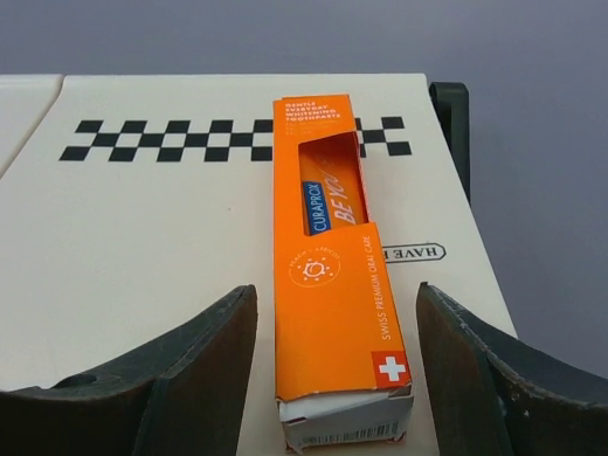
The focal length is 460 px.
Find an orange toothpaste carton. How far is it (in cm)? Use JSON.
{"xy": [343, 365], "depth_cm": 11.9}
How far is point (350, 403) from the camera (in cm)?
11.5
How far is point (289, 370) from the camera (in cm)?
11.8
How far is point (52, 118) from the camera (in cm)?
25.7
